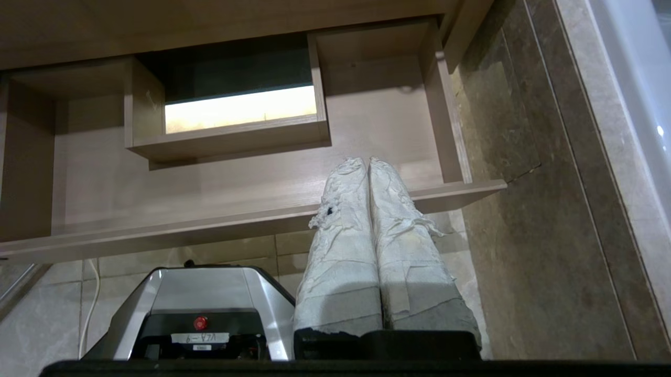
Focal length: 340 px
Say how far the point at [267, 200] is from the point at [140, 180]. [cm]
31.0 cm
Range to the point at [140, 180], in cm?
80.5 cm
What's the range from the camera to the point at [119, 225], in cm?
78.3 cm
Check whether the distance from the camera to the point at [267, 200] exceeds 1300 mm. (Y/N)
N
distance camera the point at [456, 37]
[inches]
30.1 in
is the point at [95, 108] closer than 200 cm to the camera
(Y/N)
Y
